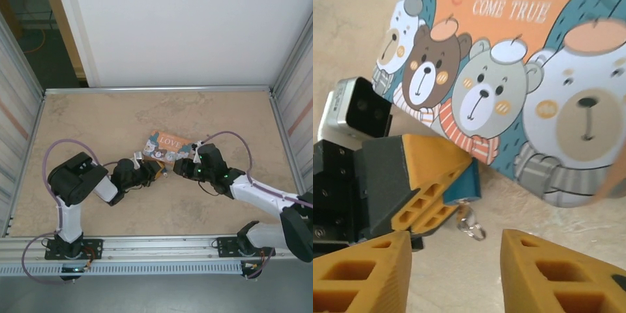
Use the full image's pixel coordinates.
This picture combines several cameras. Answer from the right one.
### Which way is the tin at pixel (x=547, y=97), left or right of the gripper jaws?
right

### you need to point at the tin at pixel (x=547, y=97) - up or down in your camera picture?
up

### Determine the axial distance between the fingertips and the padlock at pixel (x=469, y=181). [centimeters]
6.2 cm

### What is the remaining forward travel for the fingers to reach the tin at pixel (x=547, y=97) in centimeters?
3.1 cm

